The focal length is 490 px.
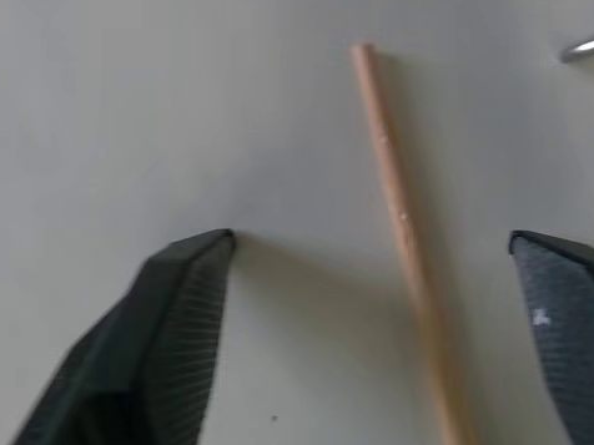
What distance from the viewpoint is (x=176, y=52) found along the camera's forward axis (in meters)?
0.106

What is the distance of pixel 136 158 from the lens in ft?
0.348

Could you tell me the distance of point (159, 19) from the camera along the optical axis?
0.105 metres

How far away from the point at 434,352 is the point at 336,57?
0.227 feet

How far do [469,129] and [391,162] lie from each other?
20mm

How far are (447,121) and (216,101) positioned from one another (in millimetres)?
52

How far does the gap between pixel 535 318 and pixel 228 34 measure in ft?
0.283

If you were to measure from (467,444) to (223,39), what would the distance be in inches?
4.14

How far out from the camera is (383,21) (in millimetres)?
108

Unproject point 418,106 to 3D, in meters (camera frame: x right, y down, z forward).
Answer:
(0.028, -0.026, 0.109)

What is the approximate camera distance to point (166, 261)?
0.083 m

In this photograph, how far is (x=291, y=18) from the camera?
0.107 meters

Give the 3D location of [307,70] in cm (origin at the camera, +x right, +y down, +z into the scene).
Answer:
(0.2, -3.4, 10.7)

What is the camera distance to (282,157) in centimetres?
10.8

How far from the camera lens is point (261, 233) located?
108mm

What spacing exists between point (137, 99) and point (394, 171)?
5.8cm

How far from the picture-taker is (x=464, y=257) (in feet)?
0.362

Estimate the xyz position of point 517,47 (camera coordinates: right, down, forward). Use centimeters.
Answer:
(5.2, -4.1, 11.1)
